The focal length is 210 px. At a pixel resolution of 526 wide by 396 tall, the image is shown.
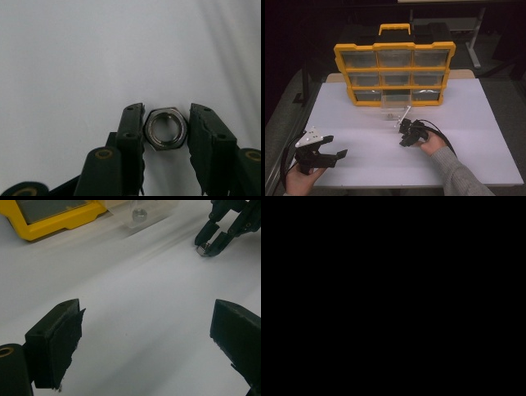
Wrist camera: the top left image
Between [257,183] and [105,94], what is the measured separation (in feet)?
0.286

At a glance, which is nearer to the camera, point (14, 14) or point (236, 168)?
point (236, 168)

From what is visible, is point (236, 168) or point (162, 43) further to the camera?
point (162, 43)

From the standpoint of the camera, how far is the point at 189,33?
11.9 centimetres

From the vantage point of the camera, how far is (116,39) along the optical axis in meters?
0.125

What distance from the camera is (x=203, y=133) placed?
0.246ft

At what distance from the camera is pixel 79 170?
0.382 feet

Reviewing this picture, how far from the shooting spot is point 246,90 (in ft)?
0.358

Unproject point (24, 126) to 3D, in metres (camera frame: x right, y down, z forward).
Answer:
(-0.060, 0.017, 0.125)

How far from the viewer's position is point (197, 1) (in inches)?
4.76

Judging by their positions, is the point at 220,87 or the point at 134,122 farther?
the point at 220,87

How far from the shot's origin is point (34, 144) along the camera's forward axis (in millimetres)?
122

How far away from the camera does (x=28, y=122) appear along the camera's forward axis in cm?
12.5

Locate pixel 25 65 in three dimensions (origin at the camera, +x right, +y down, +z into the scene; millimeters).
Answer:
(-62, -19, 131)

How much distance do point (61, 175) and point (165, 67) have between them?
0.272 feet

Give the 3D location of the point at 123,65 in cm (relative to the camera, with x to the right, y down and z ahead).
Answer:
(-0.4, -1.8, 12.2)

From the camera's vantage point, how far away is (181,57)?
117mm

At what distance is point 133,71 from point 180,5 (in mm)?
47

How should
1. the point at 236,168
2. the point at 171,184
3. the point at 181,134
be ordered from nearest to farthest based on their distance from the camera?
the point at 236,168 → the point at 181,134 → the point at 171,184

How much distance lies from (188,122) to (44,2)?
0.374 ft

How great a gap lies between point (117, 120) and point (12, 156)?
0.210ft

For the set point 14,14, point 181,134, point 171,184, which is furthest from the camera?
point 14,14

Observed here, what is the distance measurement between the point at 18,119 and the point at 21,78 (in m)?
0.025
